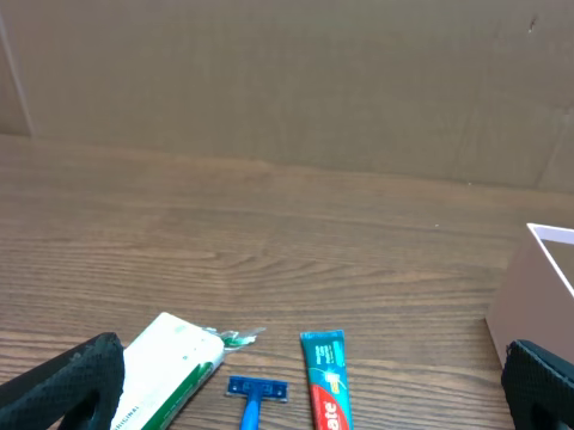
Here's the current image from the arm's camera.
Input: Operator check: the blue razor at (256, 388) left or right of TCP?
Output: Left
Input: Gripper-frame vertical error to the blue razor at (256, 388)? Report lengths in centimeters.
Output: Down 14.6 cm
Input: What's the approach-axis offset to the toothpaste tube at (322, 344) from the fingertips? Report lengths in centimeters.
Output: Roughly 15.4 cm
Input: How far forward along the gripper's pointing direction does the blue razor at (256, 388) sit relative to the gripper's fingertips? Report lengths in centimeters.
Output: Roughly 11.2 cm
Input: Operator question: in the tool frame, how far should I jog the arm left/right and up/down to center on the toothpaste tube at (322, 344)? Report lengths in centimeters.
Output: Right 0.4 cm, then down 14.8 cm
